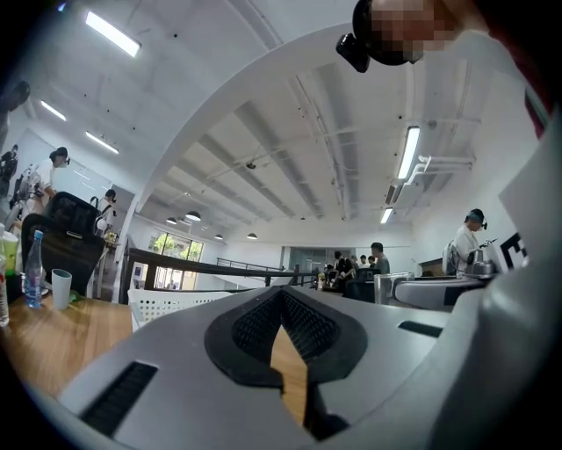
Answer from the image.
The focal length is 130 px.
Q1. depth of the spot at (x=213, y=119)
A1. 2.9 feet

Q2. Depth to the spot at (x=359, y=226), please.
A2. 16.6 feet

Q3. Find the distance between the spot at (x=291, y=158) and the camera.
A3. 10.0 feet

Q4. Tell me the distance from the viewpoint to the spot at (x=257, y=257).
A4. 21.1 feet

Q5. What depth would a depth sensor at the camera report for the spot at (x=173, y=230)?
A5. 17.3 feet

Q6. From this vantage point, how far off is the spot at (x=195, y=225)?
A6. 19.4 feet

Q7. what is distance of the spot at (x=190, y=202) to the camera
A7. 17.3 feet

